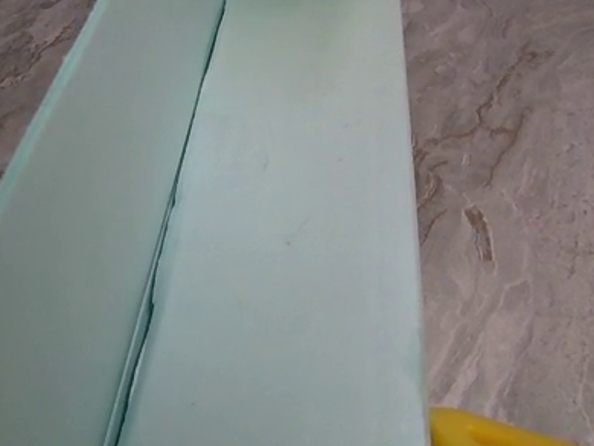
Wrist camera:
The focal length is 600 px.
Roughly how far is the point at (381,340) from the point at (136,229) in the actual scene?
Answer: Roughly 3.5 cm.
How far does the point at (136,229) lie from the point of view of this shot?
Answer: Roughly 8.0 cm.
Depth check: is the point at (579,183) in front of the point at (233,102) from the camera's point of view?
Answer: No.
Depth reading at the point at (549,226)?
Answer: Roughly 21.0 cm.
For this image, determine the depth of the point at (78,396).
Answer: Roughly 6.3 cm.
